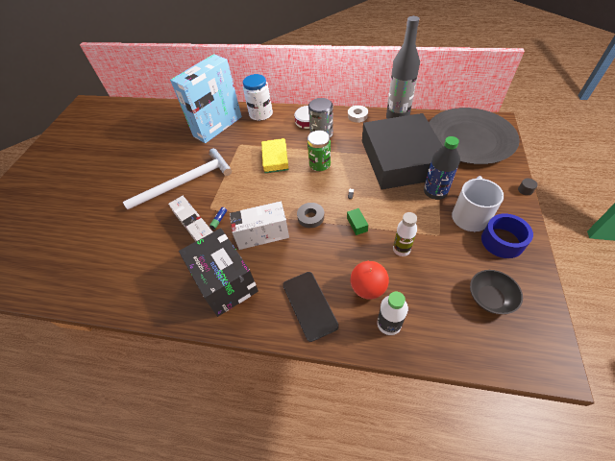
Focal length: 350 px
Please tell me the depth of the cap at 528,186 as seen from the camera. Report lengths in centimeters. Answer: Roughly 90.7 cm
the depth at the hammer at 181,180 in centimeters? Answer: Roughly 102.1 cm
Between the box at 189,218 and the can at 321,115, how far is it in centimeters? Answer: Roughly 48.0 cm
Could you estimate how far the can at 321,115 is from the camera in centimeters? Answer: Roughly 103.3 cm
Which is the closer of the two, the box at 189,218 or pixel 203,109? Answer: The box at 189,218
